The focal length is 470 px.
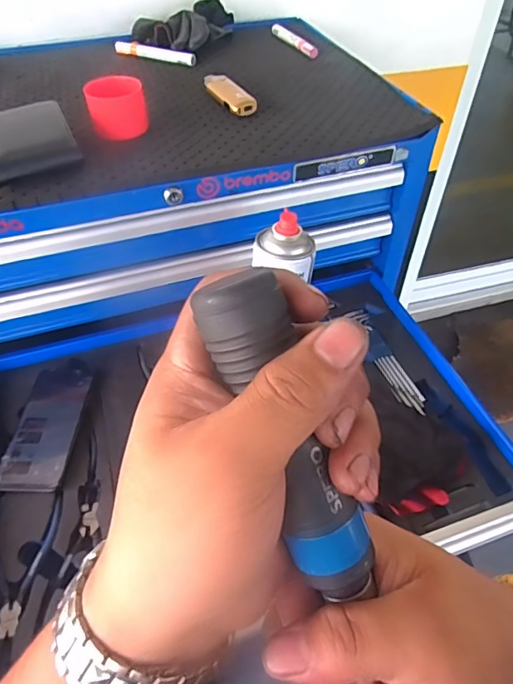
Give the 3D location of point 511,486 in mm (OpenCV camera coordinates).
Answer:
(286, 162, 525)

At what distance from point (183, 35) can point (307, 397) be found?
30.48 inches

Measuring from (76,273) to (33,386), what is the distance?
0.167m

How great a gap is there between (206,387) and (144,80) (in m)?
0.656

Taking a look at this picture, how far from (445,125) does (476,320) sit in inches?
27.93

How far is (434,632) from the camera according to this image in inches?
6.61

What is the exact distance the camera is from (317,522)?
0.172 metres

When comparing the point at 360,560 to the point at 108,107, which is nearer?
the point at 360,560

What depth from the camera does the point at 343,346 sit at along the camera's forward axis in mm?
142

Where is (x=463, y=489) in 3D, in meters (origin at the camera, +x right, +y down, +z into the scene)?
(0.229, 0.163, 0.518)

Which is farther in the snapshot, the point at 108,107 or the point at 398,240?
the point at 398,240

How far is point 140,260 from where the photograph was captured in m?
0.703

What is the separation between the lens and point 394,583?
0.184 meters

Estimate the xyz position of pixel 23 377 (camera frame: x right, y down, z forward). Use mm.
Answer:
(-315, 48, 634)

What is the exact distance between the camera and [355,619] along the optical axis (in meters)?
0.169

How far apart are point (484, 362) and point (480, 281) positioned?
11.42 inches

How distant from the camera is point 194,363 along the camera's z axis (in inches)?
6.28

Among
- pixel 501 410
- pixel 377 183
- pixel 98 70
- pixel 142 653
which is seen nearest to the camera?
pixel 142 653

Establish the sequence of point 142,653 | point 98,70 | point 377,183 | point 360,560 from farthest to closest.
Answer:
1. point 98,70
2. point 377,183
3. point 360,560
4. point 142,653

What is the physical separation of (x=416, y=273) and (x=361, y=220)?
2.824ft

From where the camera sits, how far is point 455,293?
5.196 ft

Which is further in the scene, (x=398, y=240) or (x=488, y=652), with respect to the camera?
(x=398, y=240)

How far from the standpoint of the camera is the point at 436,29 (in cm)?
107.4
